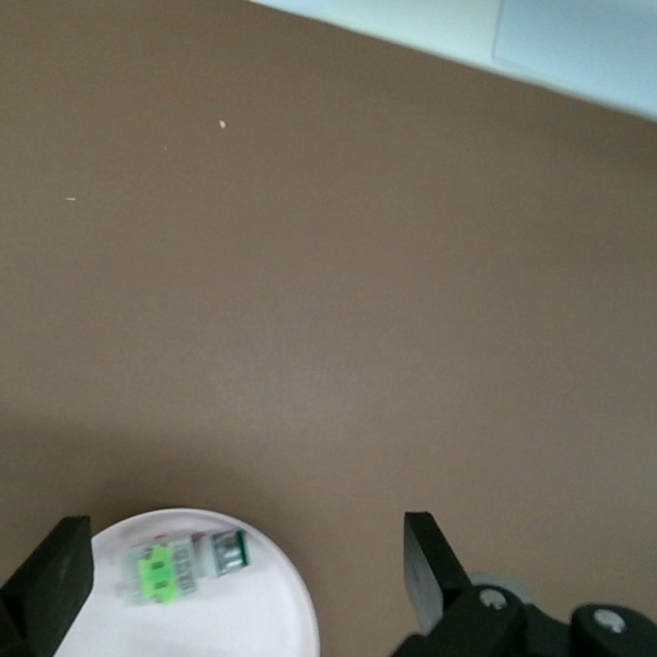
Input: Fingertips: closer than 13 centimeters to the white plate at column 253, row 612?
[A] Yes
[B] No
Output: [B] No
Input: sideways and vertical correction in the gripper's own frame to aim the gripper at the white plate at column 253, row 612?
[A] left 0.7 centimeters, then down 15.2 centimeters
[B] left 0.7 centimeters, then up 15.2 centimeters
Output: [A] left 0.7 centimeters, then down 15.2 centimeters
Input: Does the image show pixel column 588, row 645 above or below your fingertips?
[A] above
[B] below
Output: [B] below
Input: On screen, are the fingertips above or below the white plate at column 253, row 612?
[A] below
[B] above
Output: [B] above
